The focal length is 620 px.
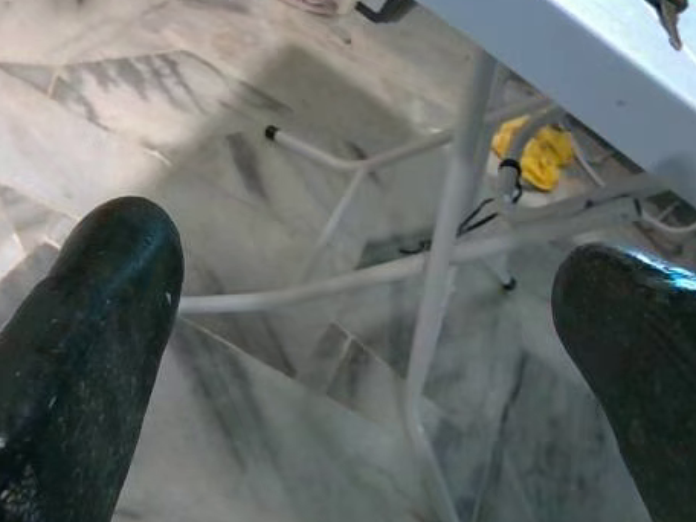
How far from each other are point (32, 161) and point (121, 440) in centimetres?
96.4

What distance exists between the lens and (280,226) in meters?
1.071

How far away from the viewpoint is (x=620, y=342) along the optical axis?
0.280 ft

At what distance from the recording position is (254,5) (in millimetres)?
1367

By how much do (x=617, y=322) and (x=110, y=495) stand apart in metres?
0.071

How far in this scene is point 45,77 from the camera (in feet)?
3.260

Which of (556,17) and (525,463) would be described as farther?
(525,463)

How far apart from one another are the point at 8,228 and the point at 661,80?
839mm

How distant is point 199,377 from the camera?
0.881 metres

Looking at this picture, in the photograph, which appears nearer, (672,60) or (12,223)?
(672,60)

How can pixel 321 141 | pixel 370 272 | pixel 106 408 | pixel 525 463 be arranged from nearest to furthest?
pixel 106 408 → pixel 370 272 → pixel 525 463 → pixel 321 141

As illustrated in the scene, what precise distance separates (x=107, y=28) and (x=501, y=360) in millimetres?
970

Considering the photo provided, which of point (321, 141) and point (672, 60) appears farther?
point (321, 141)

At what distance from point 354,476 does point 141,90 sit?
0.746 metres

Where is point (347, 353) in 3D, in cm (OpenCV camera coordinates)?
(-0.2, 14.7, 101.0)

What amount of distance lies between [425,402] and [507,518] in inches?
8.50

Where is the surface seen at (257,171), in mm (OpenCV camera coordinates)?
(-166, -165, 1113)

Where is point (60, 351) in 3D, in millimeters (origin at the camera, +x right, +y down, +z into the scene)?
(-30, 9, 64)

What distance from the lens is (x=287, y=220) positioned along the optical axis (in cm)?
108.9

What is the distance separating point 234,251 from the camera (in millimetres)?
1001

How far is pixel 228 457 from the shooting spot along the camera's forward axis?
85.0 centimetres

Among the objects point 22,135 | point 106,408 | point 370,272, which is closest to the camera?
point 106,408

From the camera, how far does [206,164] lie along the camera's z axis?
3.497 ft
